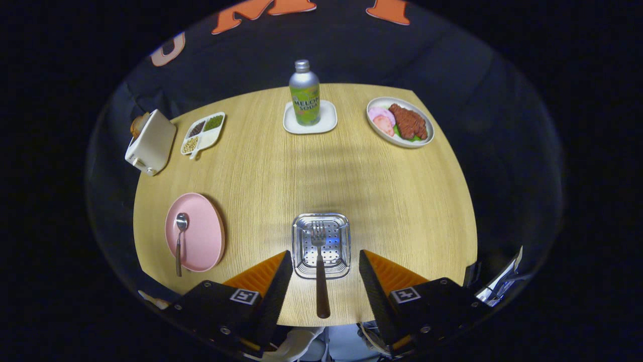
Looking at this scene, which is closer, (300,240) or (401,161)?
(300,240)

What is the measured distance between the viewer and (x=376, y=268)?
0.347ft

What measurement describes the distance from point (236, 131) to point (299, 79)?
0.255 m

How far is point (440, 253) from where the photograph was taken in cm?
27.4

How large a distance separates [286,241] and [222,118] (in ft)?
1.472

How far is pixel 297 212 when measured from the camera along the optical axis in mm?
311

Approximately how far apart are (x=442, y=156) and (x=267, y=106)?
54.4cm

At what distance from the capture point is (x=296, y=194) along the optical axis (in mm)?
326

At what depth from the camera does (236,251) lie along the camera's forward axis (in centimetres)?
27.8

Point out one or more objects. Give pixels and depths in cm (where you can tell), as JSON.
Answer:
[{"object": "fork", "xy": [319, 266]}, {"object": "wire cutlery holder", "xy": [321, 245]}, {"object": "pink plate", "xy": [196, 232], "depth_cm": 28.2}]

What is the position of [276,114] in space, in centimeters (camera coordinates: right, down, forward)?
(-14.2, -23.8, 41.3)

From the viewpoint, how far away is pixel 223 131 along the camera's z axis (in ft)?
1.295

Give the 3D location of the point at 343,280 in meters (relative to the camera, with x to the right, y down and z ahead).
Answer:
(0.033, 0.200, 0.261)

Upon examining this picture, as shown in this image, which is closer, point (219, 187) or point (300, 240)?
point (300, 240)

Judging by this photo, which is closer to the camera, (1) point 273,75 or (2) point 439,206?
(2) point 439,206

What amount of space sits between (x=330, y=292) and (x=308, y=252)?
0.343 feet

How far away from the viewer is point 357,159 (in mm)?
357

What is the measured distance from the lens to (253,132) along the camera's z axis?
1.276 feet
